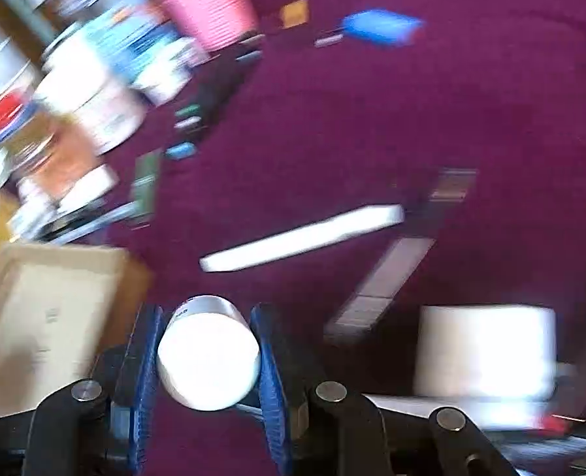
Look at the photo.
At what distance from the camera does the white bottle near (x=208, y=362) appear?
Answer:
97 millimeters
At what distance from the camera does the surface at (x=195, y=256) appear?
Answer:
300 millimeters
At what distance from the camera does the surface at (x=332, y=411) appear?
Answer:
75 millimeters
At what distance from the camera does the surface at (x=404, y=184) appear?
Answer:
275 millimeters
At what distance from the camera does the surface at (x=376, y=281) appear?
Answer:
244 millimeters
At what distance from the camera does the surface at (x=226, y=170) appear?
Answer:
341 millimeters
